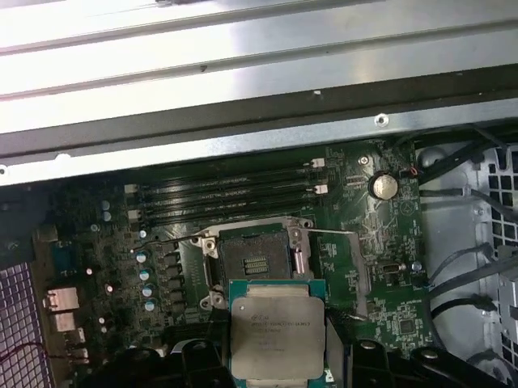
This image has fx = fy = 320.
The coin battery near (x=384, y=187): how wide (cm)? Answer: About 2.4cm, judging by the image.
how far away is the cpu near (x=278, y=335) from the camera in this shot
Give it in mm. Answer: Close to 148mm.
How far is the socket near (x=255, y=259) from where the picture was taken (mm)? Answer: That's 271mm.
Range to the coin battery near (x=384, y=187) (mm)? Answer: 263mm.
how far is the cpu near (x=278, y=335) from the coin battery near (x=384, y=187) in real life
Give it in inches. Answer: That's roughly 6.5in.
